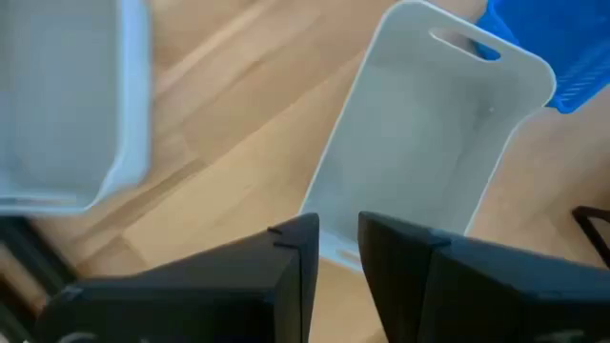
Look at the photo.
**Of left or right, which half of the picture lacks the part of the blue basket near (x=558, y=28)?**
left

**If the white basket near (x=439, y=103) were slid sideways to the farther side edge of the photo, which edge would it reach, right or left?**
left

